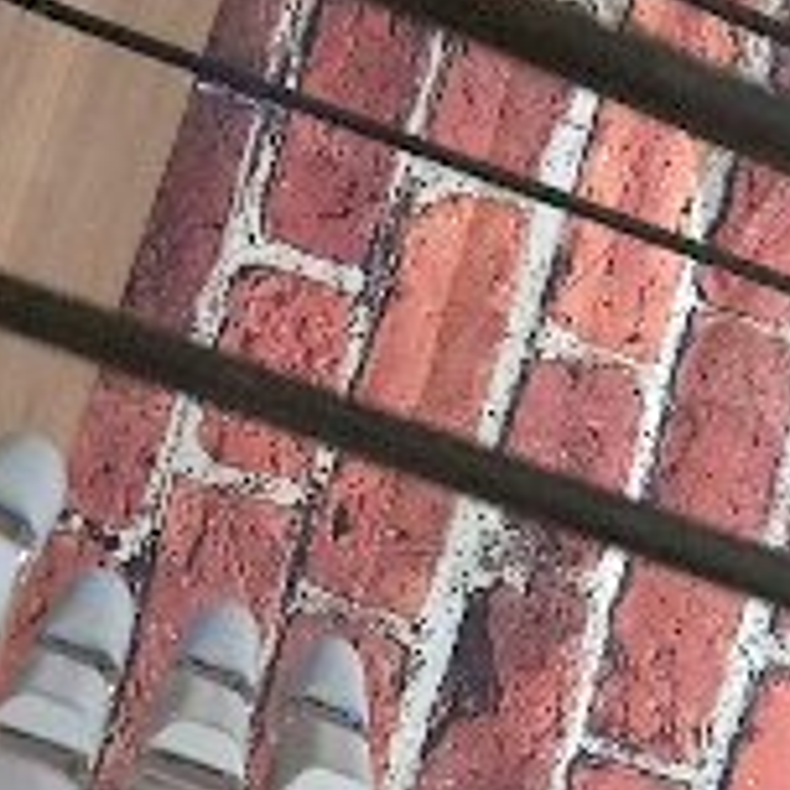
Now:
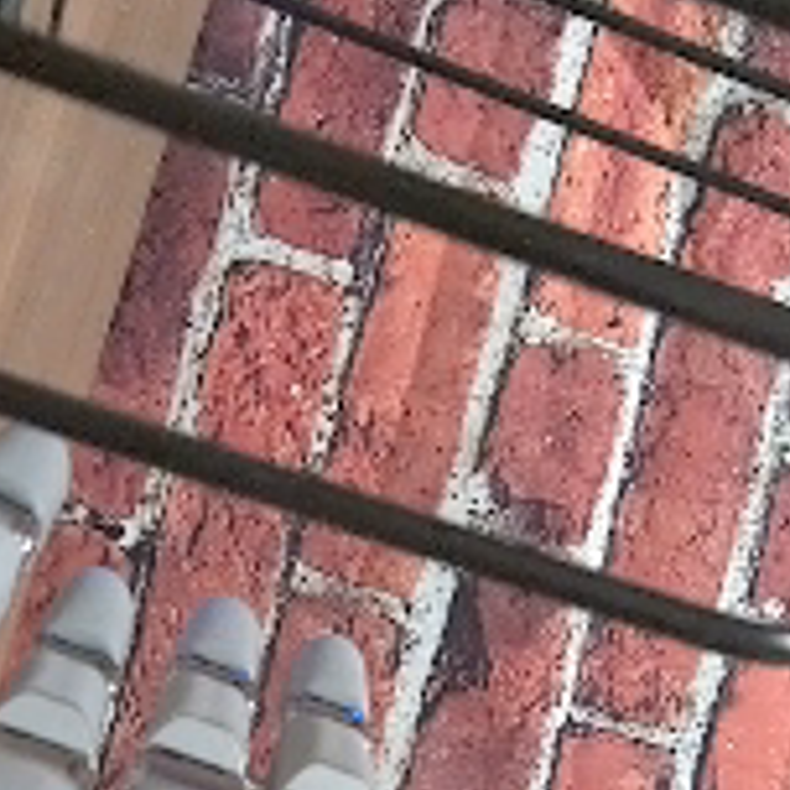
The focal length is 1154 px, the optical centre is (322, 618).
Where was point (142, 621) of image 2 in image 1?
[139, 634]
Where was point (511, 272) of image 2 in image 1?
[527, 283]
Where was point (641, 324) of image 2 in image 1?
[662, 341]
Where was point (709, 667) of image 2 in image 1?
[730, 695]
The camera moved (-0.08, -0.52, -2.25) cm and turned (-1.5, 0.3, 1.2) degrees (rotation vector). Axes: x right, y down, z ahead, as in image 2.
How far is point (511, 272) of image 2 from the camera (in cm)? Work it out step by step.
Same point in image 1: (527, 283)
Lens distortion: small, but non-square pixels can throw off triangulation
Depth by eye ≈ 54.2 cm
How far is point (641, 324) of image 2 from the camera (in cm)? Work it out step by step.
Same point in image 1: (662, 341)
Lens distortion: small, but non-square pixels can throw off triangulation
Depth by eye ≈ 54.6 cm
